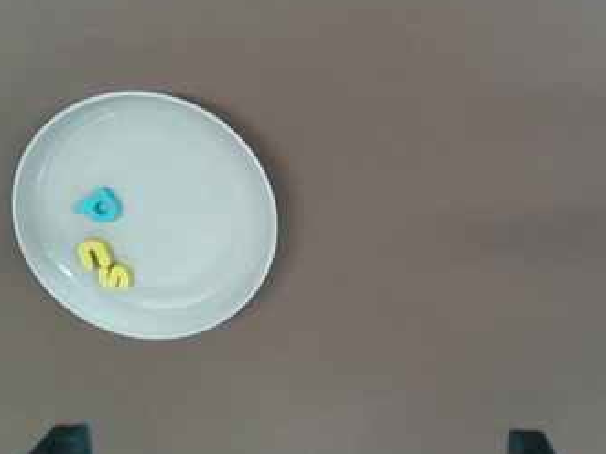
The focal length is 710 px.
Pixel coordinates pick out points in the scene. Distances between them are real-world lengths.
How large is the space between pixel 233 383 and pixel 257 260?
0.12 metres

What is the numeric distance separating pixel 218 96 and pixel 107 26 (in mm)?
93

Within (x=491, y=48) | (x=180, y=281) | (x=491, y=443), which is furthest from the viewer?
(x=491, y=443)

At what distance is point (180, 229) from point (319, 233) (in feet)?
0.36

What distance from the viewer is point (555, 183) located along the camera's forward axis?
53.4cm

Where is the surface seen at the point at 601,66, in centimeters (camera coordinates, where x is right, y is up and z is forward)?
(21.9, 11.7, 49.9)

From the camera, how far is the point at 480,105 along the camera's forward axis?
516mm

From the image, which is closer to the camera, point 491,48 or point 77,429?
point 77,429

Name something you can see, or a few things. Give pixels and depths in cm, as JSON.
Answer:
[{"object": "plate", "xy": [194, 270], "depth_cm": 57.5}]

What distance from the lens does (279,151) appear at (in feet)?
1.77

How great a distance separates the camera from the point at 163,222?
0.56 metres

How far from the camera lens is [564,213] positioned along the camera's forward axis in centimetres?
54.2

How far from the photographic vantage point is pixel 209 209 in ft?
1.82

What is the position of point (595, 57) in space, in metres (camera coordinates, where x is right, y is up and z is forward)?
(0.214, 0.124, 0.497)

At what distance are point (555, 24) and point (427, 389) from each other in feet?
1.04

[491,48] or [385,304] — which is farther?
[385,304]

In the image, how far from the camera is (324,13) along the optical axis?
0.50 meters

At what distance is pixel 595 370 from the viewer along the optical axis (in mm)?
591
